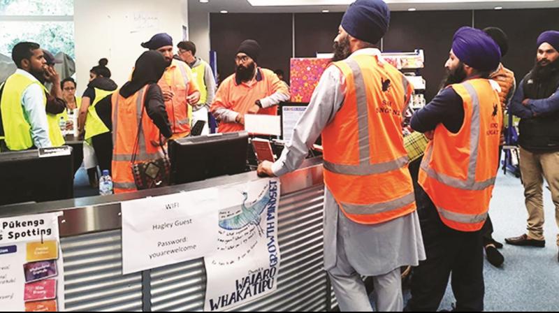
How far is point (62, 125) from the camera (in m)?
5.60
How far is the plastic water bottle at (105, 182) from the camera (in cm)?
306.2
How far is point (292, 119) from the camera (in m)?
3.20
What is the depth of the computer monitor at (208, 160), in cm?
210.4
